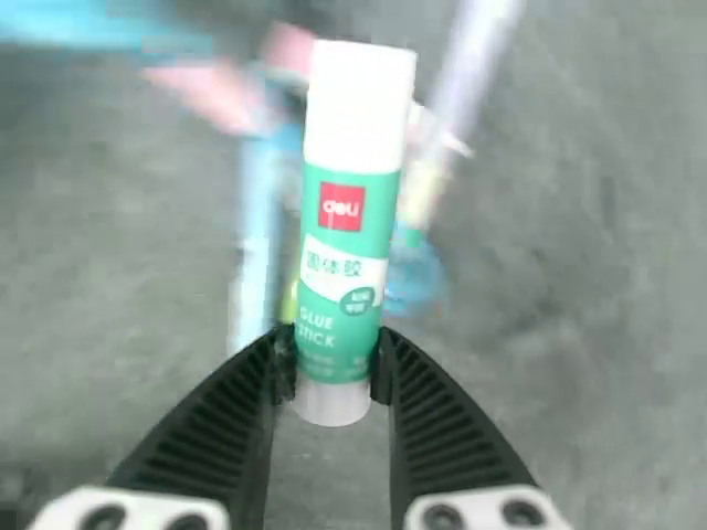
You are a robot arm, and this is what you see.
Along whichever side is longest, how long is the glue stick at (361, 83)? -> 9.3 centimeters
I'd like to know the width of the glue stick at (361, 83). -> 2.1 centimeters
